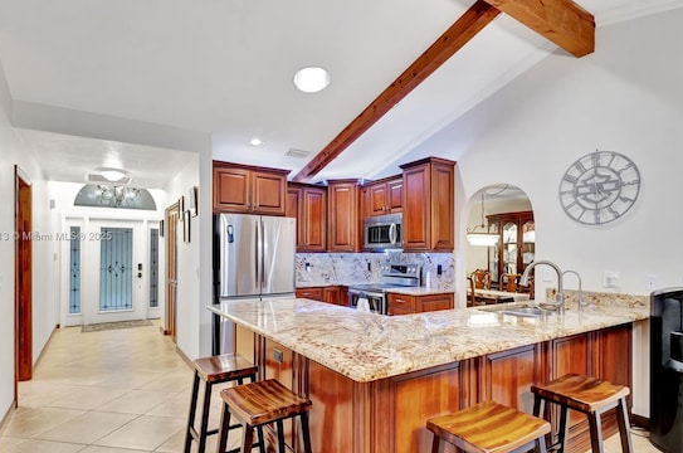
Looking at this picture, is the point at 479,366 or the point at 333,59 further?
the point at 333,59

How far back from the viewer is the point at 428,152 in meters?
5.06

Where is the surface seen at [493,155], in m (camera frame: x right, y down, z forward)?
(1.65, -0.76, 4.16)

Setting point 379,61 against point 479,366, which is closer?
point 479,366

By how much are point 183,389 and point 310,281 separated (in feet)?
8.00

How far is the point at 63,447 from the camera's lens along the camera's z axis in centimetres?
266

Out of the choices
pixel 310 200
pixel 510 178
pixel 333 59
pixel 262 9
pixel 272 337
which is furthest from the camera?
pixel 310 200

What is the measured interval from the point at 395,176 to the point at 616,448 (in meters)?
3.64

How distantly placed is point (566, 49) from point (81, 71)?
3933 mm

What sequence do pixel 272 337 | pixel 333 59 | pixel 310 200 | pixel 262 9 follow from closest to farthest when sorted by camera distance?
pixel 272 337, pixel 262 9, pixel 333 59, pixel 310 200

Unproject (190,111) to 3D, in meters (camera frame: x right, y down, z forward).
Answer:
(-1.43, -1.09, 3.78)

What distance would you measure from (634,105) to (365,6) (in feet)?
7.30

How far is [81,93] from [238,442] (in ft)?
9.94

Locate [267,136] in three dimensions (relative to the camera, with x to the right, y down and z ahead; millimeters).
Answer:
(-815, -991, 4359)

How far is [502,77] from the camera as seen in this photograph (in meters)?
4.02

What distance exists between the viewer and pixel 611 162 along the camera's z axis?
10.3 ft

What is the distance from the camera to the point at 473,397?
194cm

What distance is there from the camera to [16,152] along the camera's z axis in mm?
3493

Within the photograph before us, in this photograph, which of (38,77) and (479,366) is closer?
(479,366)

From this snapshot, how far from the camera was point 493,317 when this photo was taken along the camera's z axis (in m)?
2.52

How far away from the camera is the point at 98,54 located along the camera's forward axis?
2.92 metres

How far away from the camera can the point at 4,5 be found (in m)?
2.45

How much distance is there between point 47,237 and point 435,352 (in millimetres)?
5707
